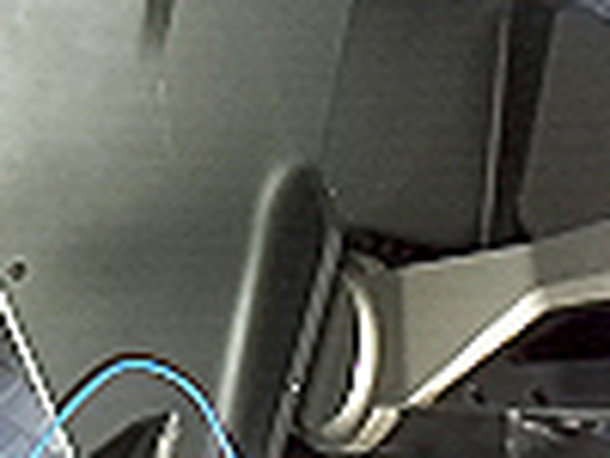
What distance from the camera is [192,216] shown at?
0.353 metres

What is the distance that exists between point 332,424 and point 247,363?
2.87 inches

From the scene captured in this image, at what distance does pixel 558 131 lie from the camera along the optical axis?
504 mm

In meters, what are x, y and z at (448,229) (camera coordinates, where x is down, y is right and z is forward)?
(0.000, 0.123, 0.494)

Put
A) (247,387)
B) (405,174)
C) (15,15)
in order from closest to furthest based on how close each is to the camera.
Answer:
(15,15), (247,387), (405,174)

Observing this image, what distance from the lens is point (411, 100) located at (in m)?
0.469

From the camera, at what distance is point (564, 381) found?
0.258 metres

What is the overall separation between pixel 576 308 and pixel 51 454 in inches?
25.05

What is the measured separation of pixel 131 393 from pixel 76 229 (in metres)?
0.112

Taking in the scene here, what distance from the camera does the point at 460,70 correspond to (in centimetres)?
49.3

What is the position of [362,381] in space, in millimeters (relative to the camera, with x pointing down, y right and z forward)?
(87, 32, 319)

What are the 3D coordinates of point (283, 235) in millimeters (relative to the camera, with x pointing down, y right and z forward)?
(4, -15, 370)

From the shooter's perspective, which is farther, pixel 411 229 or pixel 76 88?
pixel 411 229

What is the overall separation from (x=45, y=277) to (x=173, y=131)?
121 mm

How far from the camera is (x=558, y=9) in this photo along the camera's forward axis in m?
0.492

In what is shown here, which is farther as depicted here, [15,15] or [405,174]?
[405,174]

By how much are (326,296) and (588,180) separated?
313 mm

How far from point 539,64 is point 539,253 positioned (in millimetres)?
291

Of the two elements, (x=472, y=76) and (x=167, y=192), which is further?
(x=472, y=76)

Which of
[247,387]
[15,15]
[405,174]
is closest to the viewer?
[15,15]

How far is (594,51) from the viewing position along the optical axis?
1.678 feet

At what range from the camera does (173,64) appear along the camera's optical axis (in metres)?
0.344

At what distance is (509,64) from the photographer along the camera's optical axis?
514mm
